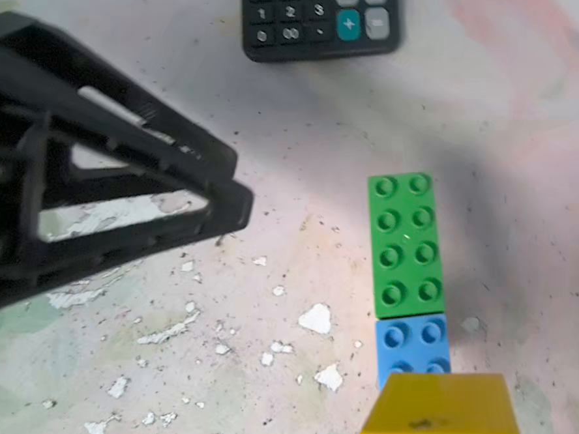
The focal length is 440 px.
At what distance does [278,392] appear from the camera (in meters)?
0.30

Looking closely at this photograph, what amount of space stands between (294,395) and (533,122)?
248mm

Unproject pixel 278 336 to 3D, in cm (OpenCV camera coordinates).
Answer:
(-0.4, 7.3, 30.7)

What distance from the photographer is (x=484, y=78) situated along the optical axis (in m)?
0.32

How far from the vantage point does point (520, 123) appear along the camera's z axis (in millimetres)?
303

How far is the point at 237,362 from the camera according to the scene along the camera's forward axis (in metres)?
0.31

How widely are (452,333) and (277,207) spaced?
0.15 metres

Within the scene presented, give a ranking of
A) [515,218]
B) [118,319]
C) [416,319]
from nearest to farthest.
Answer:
[416,319] < [515,218] < [118,319]

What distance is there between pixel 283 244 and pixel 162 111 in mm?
157

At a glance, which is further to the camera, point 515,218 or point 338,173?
point 338,173

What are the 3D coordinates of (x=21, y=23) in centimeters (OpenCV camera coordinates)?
(-7.1, -5.1, 15.4)

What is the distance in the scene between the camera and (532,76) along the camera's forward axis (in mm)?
311

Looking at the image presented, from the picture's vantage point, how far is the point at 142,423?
0.32m

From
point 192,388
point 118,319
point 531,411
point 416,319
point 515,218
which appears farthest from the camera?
point 118,319

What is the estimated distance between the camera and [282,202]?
334 millimetres

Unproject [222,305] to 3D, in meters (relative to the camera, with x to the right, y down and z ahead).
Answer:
(-0.040, 0.055, 0.323)

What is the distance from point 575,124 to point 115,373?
358mm

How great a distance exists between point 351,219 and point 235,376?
0.12 metres

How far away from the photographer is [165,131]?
0.564 ft

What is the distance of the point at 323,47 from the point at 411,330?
0.767 feet

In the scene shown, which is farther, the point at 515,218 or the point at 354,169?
the point at 354,169

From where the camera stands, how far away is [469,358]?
0.27m

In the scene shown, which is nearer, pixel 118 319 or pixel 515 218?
pixel 515 218
